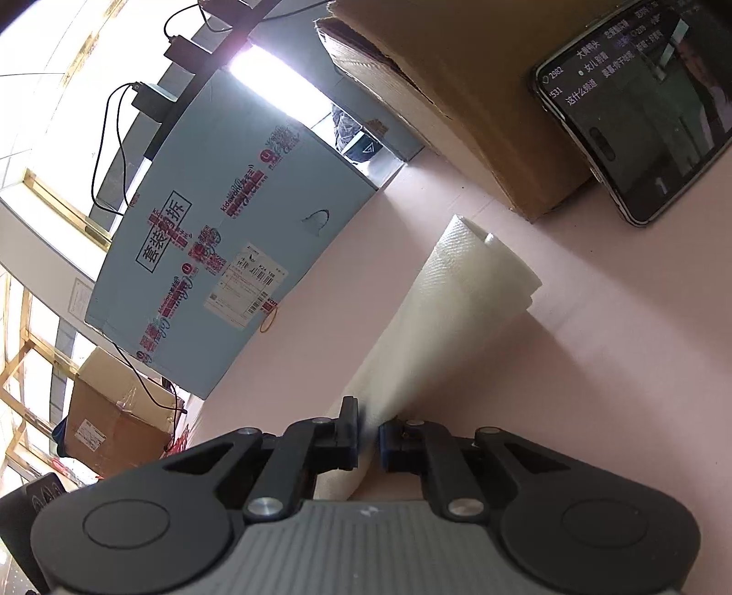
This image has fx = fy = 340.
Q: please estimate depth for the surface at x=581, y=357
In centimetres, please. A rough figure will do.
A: Roughly 10 centimetres from the viewpoint.
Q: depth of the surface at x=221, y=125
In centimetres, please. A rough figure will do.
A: About 35 centimetres.
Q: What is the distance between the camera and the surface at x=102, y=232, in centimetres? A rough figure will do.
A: Roughly 185 centimetres from the viewpoint.
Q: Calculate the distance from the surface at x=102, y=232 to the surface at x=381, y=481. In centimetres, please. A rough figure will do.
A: Looks like 268 centimetres.
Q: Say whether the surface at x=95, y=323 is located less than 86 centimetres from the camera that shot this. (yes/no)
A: yes
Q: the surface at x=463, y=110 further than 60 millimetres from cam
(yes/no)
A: yes
